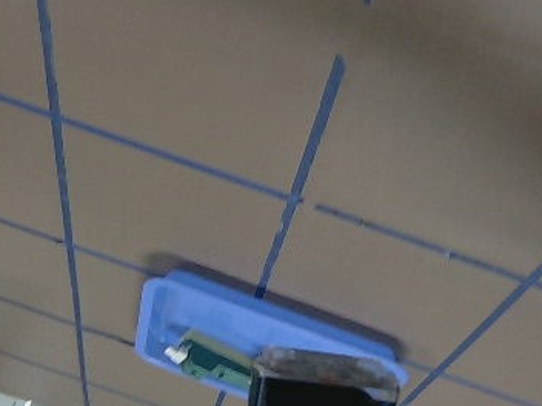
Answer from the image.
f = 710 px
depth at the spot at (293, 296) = 72.8 centimeters.
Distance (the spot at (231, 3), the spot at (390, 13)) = 11.0 centimeters.
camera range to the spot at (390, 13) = 45.9 centimeters.
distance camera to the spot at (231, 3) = 49.1 centimeters.
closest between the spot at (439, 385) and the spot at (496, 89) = The spot at (496, 89).
